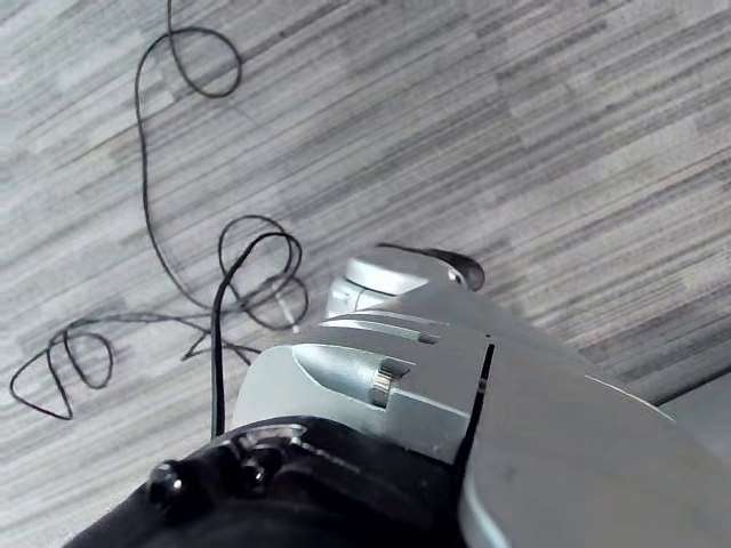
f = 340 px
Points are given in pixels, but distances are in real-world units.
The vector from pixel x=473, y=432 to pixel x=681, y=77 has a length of 71.9 cm.
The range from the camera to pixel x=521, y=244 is 56.9 cm.
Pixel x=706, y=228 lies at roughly 55.9 cm from the camera.
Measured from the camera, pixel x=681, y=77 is 52.1 cm away.
